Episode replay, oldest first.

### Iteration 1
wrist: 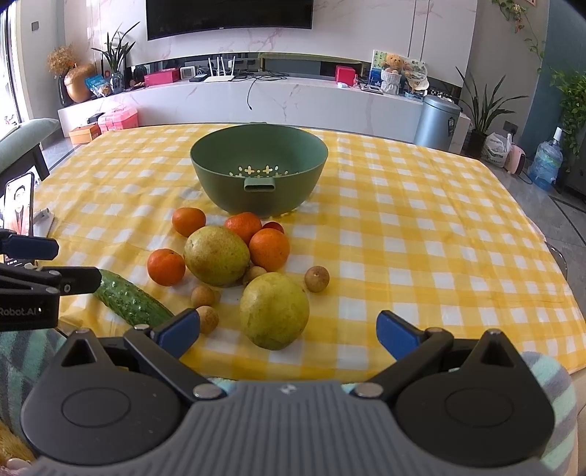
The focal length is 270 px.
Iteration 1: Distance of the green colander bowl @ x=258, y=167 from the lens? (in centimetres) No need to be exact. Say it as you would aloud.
Forty-seven centimetres.


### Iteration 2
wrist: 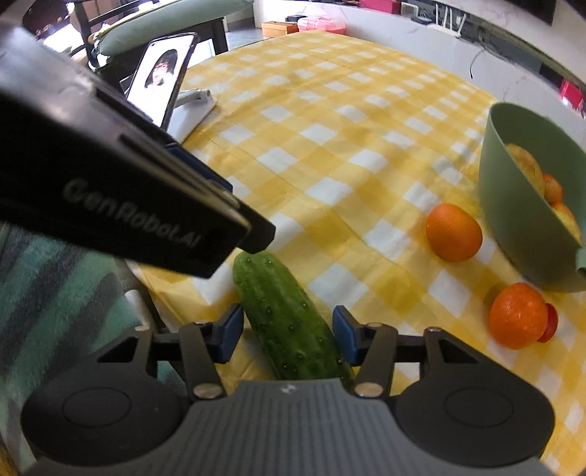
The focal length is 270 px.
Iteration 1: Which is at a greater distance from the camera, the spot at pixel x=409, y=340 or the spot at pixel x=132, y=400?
The spot at pixel x=409, y=340.

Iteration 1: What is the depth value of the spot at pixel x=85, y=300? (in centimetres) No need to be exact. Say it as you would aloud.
Twenty-six centimetres.

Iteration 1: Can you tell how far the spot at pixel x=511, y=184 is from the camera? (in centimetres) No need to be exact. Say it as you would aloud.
One hundred fifty centimetres.

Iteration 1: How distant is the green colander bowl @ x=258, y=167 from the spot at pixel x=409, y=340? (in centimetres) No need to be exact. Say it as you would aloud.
Forty-three centimetres.

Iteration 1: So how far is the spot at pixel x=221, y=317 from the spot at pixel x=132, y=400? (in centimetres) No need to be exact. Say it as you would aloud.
Twenty-three centimetres.

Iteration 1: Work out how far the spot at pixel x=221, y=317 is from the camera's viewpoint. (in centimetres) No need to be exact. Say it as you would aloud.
Twenty-seven centimetres.

